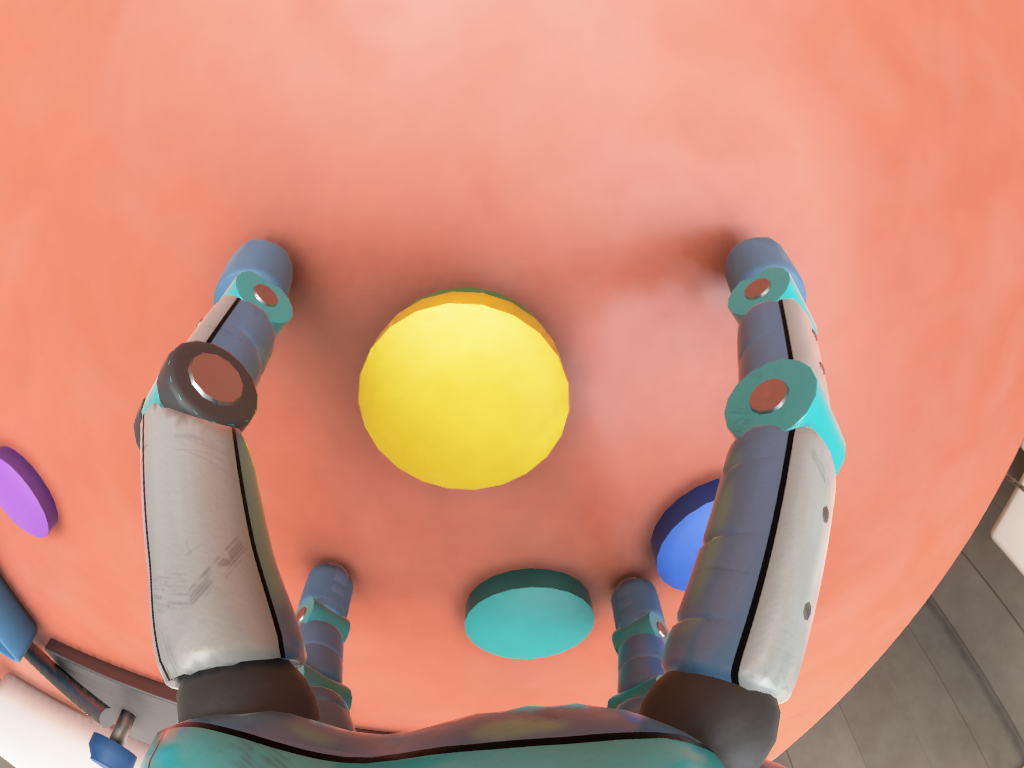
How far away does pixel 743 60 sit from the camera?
8.3 centimetres

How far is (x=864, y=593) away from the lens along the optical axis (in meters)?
0.172

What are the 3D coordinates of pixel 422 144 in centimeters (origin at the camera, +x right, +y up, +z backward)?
(-1.9, 5.0, -9.2)

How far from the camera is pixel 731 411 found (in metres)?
0.064

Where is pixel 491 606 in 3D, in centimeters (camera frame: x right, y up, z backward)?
(-0.6, -7.0, -14.2)

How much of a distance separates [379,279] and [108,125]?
0.088 m

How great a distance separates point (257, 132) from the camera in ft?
0.287

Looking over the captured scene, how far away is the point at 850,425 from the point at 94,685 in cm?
44.5

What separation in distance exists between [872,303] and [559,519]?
11.1 centimetres

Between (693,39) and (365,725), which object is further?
(365,725)

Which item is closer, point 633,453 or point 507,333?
point 507,333

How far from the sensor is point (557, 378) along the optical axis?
0.315 ft

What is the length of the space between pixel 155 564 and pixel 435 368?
62 millimetres

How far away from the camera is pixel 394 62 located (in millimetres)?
83

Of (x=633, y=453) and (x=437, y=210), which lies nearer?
(x=437, y=210)

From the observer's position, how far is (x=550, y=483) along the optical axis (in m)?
0.131

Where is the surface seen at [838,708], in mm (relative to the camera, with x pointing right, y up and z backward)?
(1217, -1210, -1233)

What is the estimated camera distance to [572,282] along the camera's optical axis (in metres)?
0.106

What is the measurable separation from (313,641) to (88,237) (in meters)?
0.127

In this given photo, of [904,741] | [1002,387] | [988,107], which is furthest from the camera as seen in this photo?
[904,741]

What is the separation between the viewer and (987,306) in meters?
0.109

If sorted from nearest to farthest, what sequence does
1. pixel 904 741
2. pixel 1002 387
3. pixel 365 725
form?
pixel 1002 387
pixel 365 725
pixel 904 741

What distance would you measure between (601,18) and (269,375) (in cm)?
11.5
